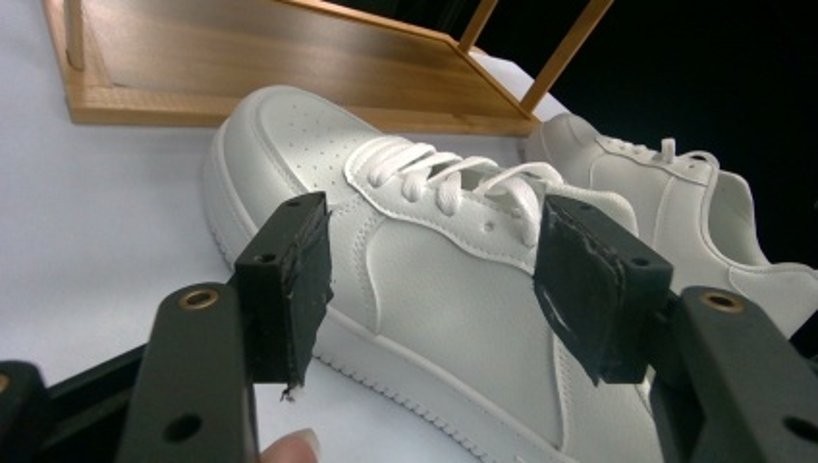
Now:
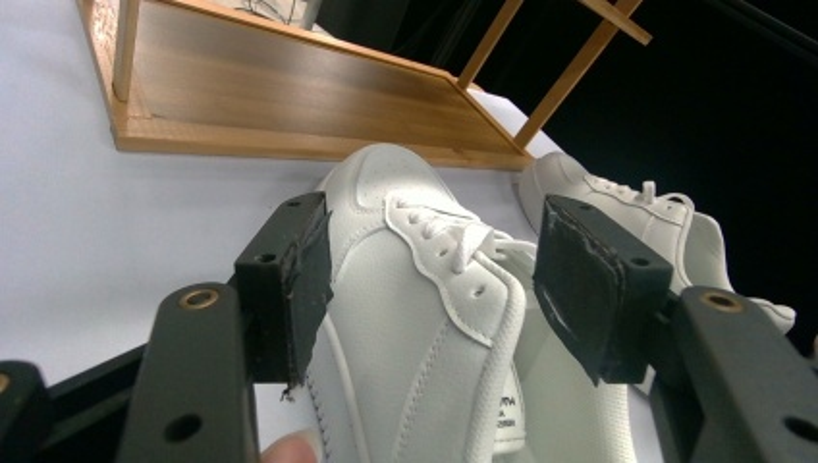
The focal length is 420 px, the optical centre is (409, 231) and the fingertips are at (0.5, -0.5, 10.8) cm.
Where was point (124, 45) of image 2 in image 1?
[69, 3]
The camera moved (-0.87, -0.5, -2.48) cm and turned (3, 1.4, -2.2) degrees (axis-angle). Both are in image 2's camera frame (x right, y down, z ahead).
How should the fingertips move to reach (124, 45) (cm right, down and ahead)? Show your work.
Match in image 1: (69, 3)
Lens distortion: small
Corrected for the turn = (69, 3) rotated by (-3, -1.4, 2.2) degrees = (70, 14)
Disparity in x = 70 - 124 = -54 px
Pixels from centre = 70 - 409 = -339 px
Depth = (focal length · move right - pixels from centre · move ahead) / disparity = (420 · (-0.87) - (-339) · (-2.48)) / (-54) = (-365.4 - 840.72) / (-54) = -1206.12 / (-54) = 22.3 cm
Right of the camera ≈ -15.3 cm
Down from the camera ≈ -10.1 cm
Offset = (right, down, depth) - fingertips = (-15.3, -10.1, 22.3) - (0.5, -0.5, 10.8) = (-15.8, -9.6, 11.5) cm
Is that point where the fingertips would close? no
